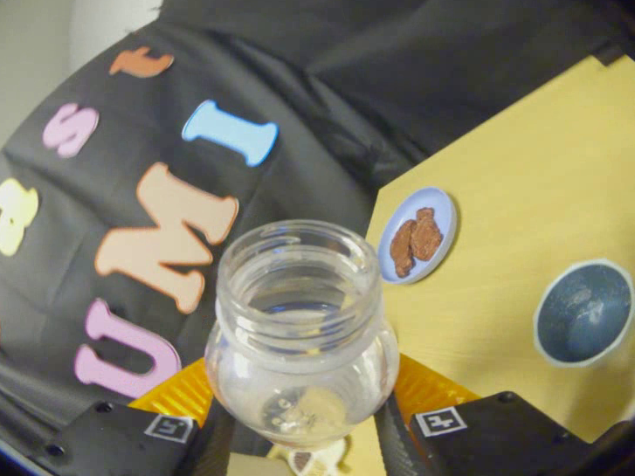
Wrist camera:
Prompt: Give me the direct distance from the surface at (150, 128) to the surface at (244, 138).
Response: 32.2 centimetres

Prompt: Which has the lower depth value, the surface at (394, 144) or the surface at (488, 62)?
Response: the surface at (488, 62)

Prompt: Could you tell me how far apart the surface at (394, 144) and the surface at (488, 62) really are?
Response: 49.1 centimetres

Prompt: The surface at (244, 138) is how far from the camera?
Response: 82.9 centimetres

